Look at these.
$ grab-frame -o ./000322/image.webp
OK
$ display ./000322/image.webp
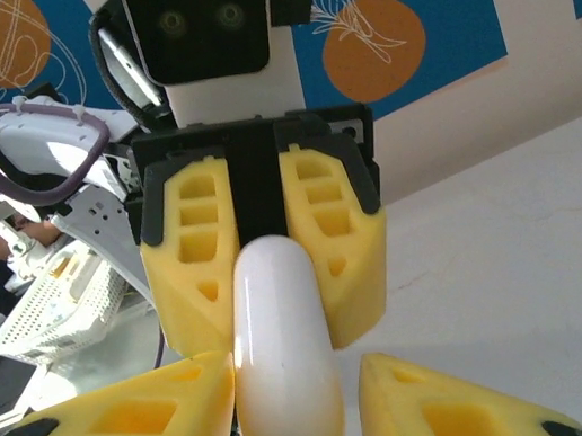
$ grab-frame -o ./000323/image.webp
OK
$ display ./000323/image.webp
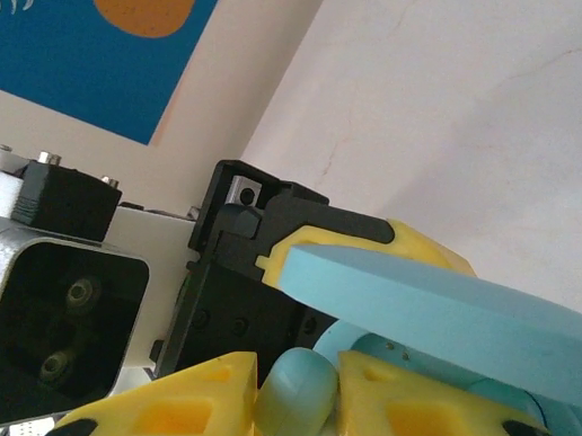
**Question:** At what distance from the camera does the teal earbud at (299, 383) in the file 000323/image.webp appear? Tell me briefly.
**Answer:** Looks like 8.3 centimetres.

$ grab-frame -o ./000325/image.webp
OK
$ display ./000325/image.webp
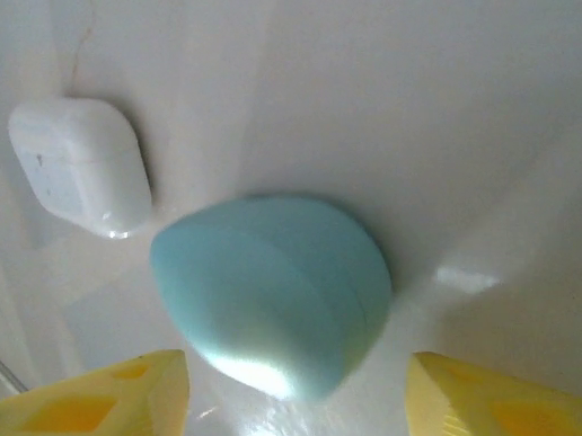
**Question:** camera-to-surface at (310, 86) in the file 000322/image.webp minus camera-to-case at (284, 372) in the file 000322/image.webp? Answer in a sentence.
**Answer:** My estimate is 64.0 centimetres.

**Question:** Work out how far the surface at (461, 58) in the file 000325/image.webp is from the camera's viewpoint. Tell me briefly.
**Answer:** Depth: 6.7 centimetres.

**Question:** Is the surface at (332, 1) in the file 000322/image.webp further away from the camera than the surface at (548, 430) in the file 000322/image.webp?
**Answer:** yep

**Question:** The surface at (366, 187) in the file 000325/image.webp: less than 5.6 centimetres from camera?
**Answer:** nope

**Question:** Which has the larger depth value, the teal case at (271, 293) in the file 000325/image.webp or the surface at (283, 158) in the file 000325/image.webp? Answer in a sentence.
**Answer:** The surface at (283, 158) in the file 000325/image.webp is farther.

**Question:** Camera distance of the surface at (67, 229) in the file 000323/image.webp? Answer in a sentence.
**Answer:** It's 11.2 centimetres away.

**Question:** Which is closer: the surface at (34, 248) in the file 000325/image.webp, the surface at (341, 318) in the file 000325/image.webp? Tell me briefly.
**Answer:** the surface at (341, 318) in the file 000325/image.webp

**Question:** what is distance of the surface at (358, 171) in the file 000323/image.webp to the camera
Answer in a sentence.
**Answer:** It's about 54.5 centimetres away.

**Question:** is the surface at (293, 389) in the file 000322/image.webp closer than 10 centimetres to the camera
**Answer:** yep

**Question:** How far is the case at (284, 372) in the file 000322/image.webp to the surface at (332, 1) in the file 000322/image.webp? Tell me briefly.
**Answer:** Roughly 67.3 centimetres.

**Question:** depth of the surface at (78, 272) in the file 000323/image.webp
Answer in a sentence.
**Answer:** The camera is 10.3 centimetres from the surface at (78, 272) in the file 000323/image.webp.

